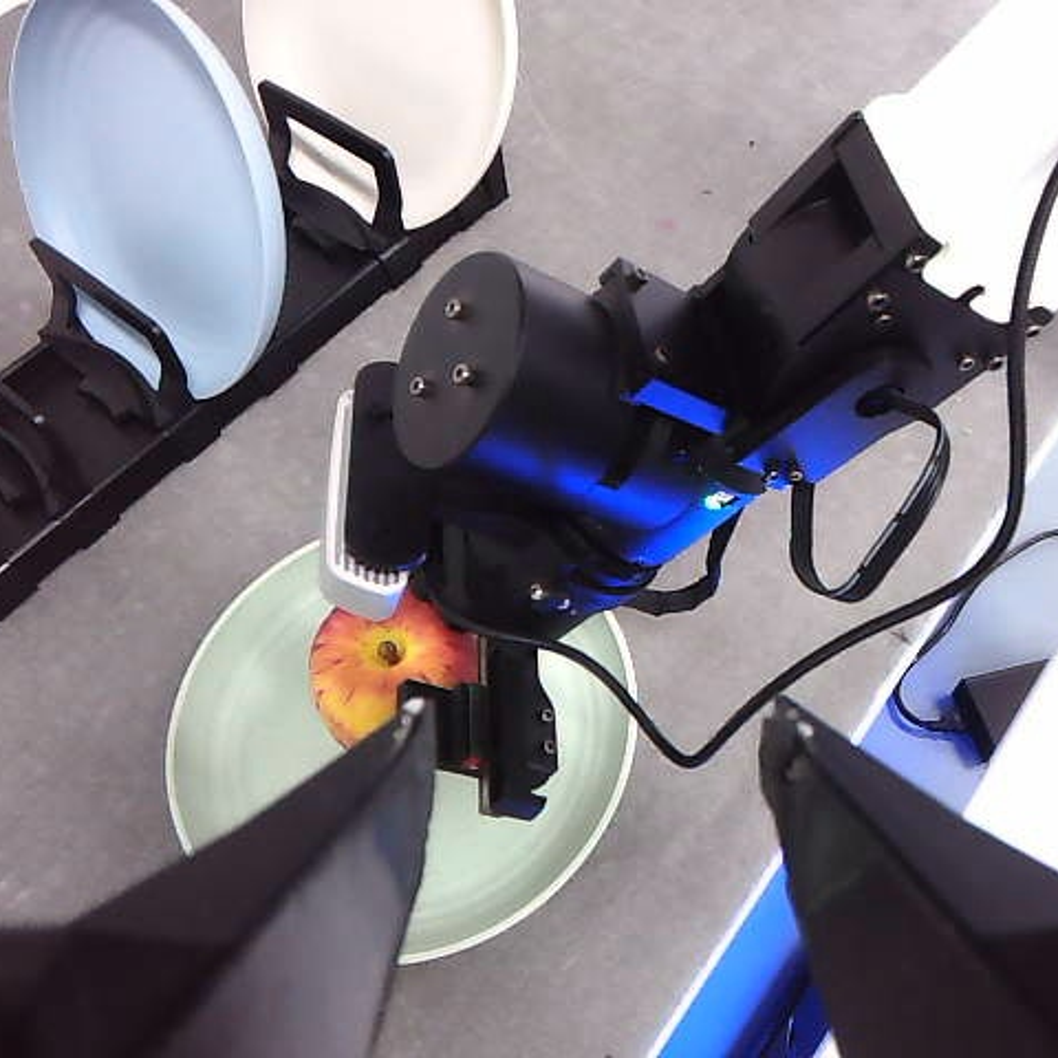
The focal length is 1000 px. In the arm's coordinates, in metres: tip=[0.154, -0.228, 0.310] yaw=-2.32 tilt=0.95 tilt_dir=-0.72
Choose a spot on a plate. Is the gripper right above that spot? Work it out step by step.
Plate: at (247, 739)
Where the gripper would land: (638, 1042)
Gap right in the picture ~ -0.171 m
Gap up in the picture ~ 0.121 m
Picture right, in the arm's axes = (cos(yaw), sin(yaw)) = (cos(-2.32), sin(-2.32)) = (-0.681, -0.732)
Picture up, in the arm's axes = (-sin(yaw), cos(yaw)) = (0.732, -0.681)
Move = gap right * picture right + gap up * picture up = -0.171 * (-0.681, -0.732) + 0.121 * (0.732, -0.681) = (0.205, 0.043) m
Target = tip + move = (0.154, -0.228) + (0.205, 0.043) = (0.359, -0.185) m
Distance to move = sqrt(0.205**2 + 0.043**2) = 0.209 m
Lined up (within 0.02 m)? 0.209 >= 0.02, so no
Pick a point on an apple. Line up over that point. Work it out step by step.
Apple: at (360, 660)
Where the gripper would land: (638, 1042)
Gap right in the picture ~ -0.090 m
Gap up in the picture ~ 0.103 m
Picture right, in the arm's axes = (cos(yaw), sin(yaw)) = (cos(-2.32), sin(-2.32)) = (-0.681, -0.732)
Picture up, in the arm's axes = (-sin(yaw), cos(yaw)) = (0.732, -0.681)
Move = gap right * picture right + gap up * picture up = -0.090 * (-0.681, -0.732) + 0.103 * (0.732, -0.681) = (0.137, -0.004) m
Target = tip + move = (0.154, -0.228) + (0.137, -0.004) = (0.291, -0.232) m
Distance to move = sqrt(0.137**2 + (-0.004)**2) = 0.137 m
Already lined up (within 0.02 m)? 0.137 >= 0.02, so no
